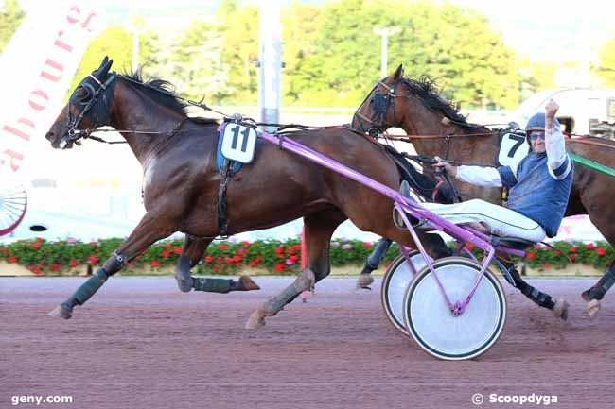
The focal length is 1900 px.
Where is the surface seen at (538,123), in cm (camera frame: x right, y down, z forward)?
(144, -51, 1184)

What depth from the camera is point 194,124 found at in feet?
45.0

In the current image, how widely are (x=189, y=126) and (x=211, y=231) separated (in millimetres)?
1030

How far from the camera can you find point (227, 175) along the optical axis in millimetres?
12742

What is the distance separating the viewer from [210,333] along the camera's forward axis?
531 inches

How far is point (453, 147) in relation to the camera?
15930mm

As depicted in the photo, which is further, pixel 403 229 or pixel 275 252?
pixel 275 252

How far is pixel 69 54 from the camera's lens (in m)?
26.1

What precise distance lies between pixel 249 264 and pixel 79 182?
1519cm

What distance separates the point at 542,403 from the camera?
32.0 feet

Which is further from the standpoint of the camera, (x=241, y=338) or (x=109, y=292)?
(x=109, y=292)

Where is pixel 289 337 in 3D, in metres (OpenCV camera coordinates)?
(-0.13, 0.94, 13.34)

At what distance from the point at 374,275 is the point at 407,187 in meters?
8.00

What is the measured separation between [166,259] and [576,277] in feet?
14.3

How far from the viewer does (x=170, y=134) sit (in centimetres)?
1347

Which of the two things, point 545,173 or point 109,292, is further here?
point 109,292

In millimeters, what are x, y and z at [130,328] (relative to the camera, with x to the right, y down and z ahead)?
(-1293, 903, 13859)

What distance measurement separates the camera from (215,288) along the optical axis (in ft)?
44.0

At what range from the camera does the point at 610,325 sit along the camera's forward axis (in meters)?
14.6

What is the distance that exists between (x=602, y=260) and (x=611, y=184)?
6.05 meters

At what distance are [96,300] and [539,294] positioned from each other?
176 inches
